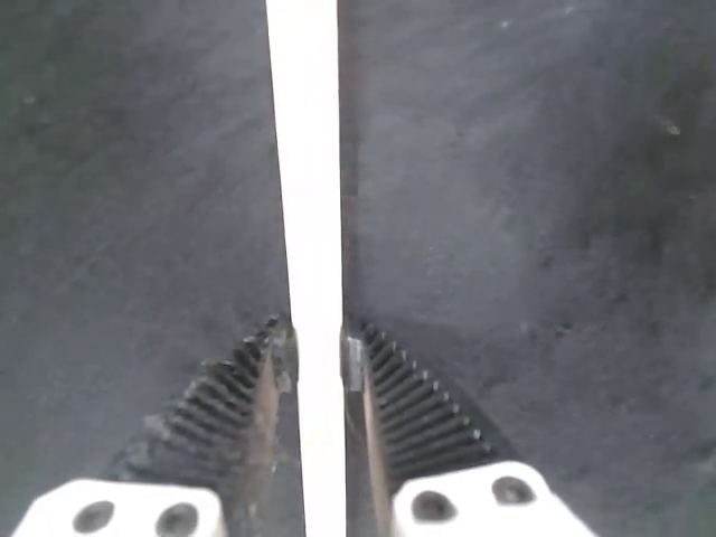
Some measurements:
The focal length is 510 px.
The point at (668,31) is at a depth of 9.7 centimetres.
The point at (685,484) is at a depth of 15.2 centimetres.
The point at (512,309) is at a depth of 12.4 centimetres.
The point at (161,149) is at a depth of 10.6 centimetres.
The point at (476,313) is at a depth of 12.5 centimetres.
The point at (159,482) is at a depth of 7.9 centimetres.
